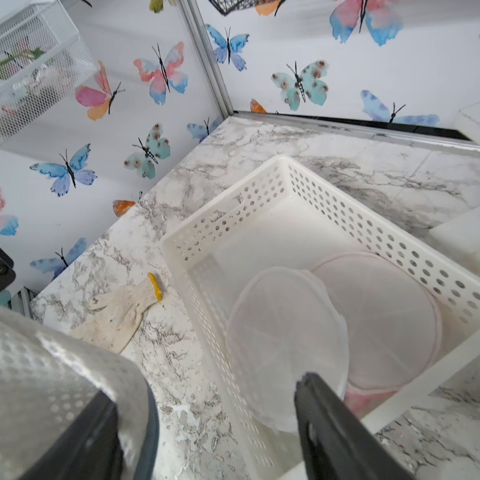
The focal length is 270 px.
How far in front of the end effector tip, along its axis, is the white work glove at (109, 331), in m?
0.297 metres forward.
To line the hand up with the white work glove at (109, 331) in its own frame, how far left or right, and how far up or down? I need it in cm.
You'd move 18.1 centimetres to the left and 26.5 centimetres down.
